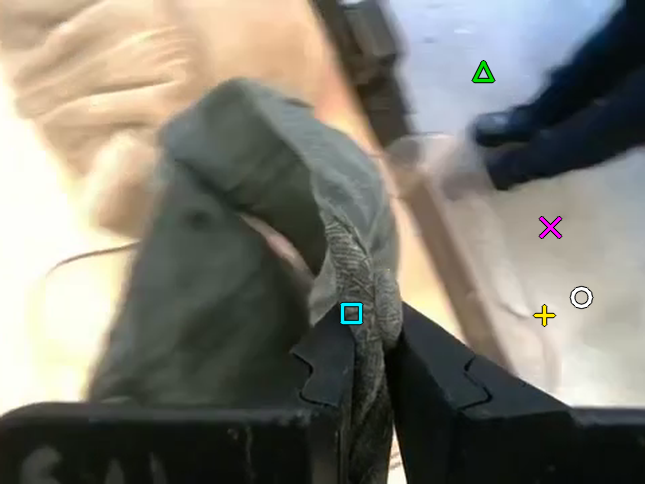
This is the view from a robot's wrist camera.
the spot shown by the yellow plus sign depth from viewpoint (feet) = 4.0
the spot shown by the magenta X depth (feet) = 4.1
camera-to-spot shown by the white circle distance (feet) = 4.0
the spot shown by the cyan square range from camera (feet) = 0.3
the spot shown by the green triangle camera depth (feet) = 4.2
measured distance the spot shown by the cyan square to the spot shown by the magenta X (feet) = 4.4
